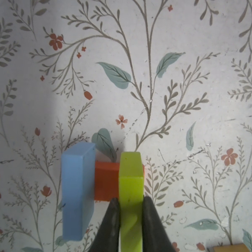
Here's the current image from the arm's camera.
[request] Guess how far the spot at column 170, row 116 is from the lens.
[reply] Looks like 125 mm.
[request] Is the lime-green block located at column 131, row 174 nearer than 200 mm to the camera or not? (Y/N)
[reply] Y
[request] depth of the light blue block located at column 78, row 192
[reply] 98 mm from the camera.
[request] Give me the depth of the red block located at column 105, row 183.
[reply] Estimated at 125 mm.
[request] For the spot at column 9, row 241 and the spot at column 207, row 87, whose distance to the camera is larger?
[reply] The spot at column 9, row 241 is the more distant one.
[request] Does the spot at column 155, row 235 appear deeper in the image than the spot at column 8, row 153? (Y/N)
[reply] N
